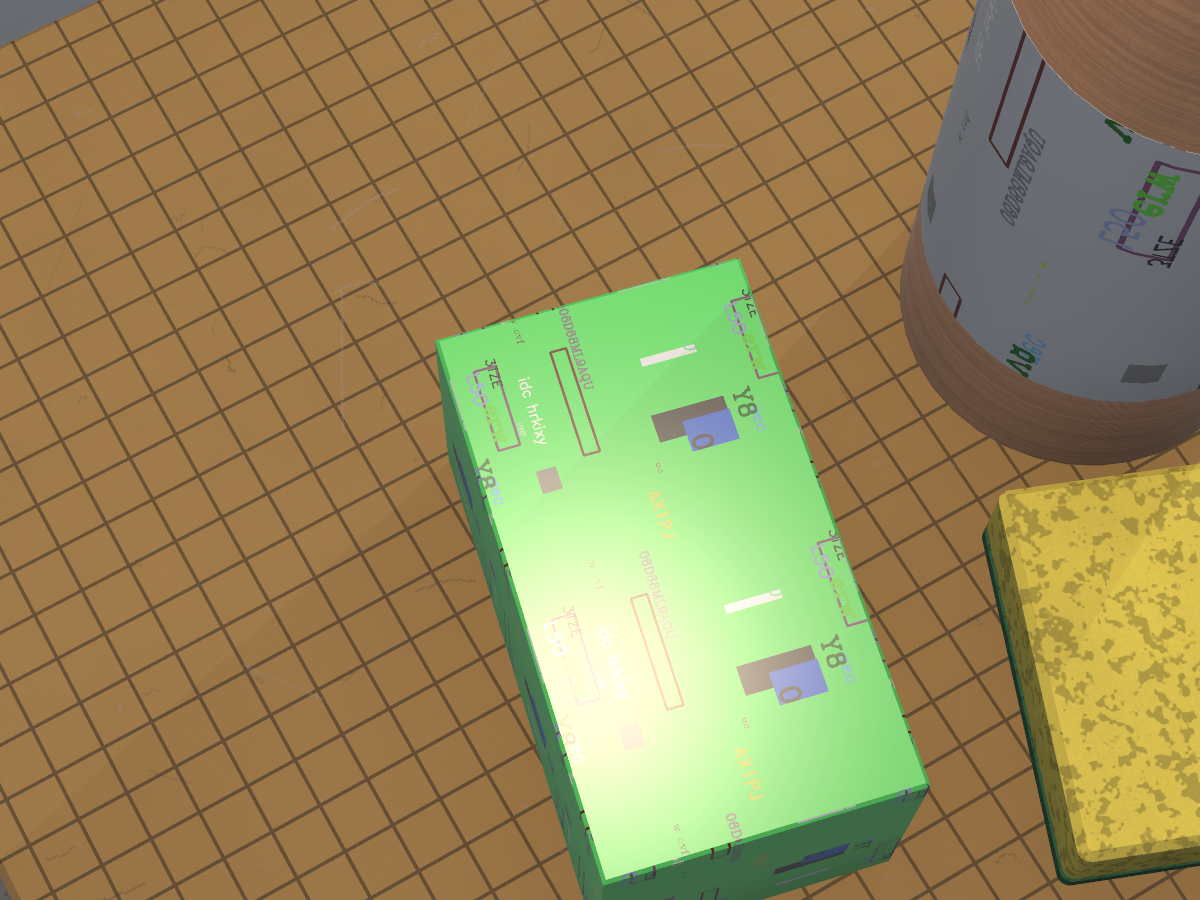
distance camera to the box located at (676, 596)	0.515 metres
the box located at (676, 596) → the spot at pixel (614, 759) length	0.037 metres
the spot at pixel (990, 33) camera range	0.490 metres
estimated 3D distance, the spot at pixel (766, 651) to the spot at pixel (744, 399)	0.056 metres
